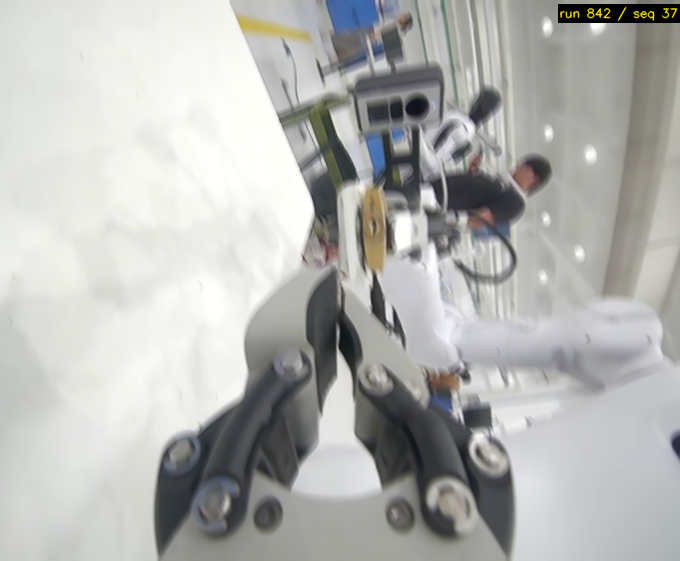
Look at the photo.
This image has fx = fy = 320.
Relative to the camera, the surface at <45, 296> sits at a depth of 16.7 centimeters.
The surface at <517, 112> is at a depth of 467.7 centimeters.
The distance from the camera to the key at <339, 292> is 12.4 centimeters.
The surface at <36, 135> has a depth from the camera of 18.0 centimeters.
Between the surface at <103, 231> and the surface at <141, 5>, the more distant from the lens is the surface at <141, 5>.
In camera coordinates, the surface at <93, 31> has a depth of 23.4 centimeters.
